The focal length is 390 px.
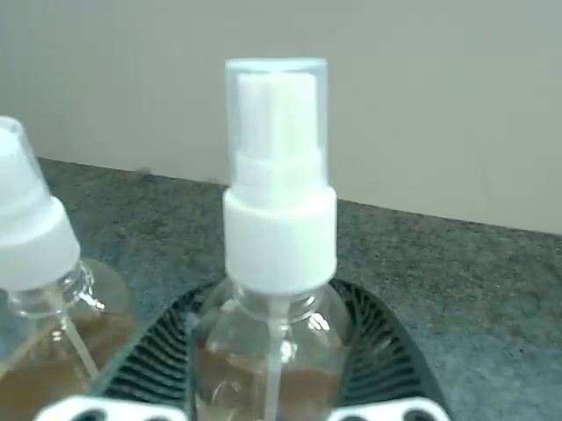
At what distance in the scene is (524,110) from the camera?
0.236 m

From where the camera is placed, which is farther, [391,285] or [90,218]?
[90,218]

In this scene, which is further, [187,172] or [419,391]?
[187,172]

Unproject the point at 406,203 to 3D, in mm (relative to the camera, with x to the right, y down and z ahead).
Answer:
(87, -6, 298)

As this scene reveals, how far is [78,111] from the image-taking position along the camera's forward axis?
0.329 meters

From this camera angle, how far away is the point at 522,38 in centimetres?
21.4

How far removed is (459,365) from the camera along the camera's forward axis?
20.4 cm

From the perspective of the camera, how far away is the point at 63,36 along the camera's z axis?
29.0 centimetres

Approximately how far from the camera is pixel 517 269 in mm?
254

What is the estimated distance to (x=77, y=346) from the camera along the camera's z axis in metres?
0.126

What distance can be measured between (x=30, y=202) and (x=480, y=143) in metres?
0.248

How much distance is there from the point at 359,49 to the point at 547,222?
0.579ft

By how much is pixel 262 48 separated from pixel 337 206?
0.412 feet

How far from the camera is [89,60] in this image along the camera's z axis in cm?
29.7

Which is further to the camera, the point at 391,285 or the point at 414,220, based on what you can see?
the point at 414,220

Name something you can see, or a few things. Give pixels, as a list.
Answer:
- capped bottle [277,342]

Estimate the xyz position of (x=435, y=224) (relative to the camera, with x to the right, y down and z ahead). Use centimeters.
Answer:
(10.6, 1.0, 29.0)

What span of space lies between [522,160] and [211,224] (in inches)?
8.46
